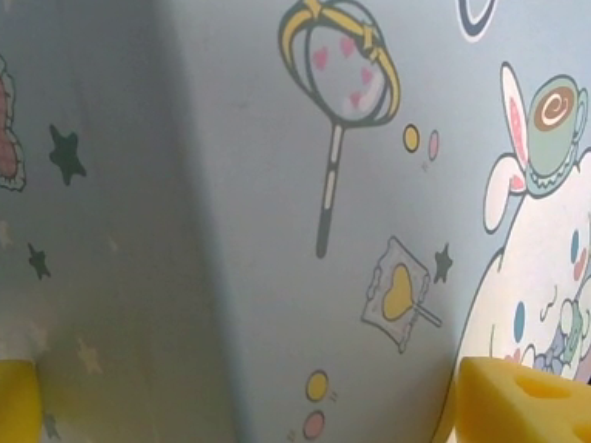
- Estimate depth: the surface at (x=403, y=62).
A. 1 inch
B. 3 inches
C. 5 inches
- B. 3 inches
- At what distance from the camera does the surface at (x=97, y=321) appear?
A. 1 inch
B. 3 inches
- B. 3 inches
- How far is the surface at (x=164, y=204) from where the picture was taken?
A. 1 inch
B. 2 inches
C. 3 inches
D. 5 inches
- B. 2 inches
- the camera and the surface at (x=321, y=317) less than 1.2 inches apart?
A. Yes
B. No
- B. No
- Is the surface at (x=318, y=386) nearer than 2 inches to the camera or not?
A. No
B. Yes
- A. No
